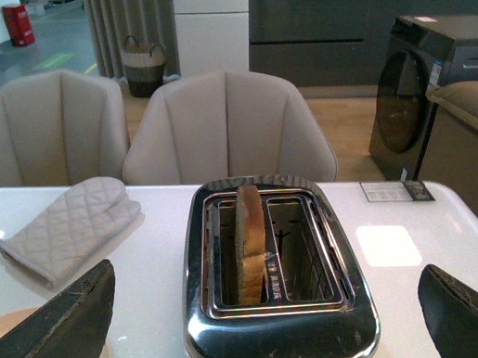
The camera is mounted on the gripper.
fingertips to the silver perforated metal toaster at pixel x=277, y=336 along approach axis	108 millimetres.
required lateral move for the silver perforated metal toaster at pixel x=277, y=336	Right.
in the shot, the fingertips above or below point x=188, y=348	Above.
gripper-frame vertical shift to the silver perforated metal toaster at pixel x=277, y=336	Down 159 millimetres.
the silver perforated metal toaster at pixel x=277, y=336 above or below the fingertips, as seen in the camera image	Below.
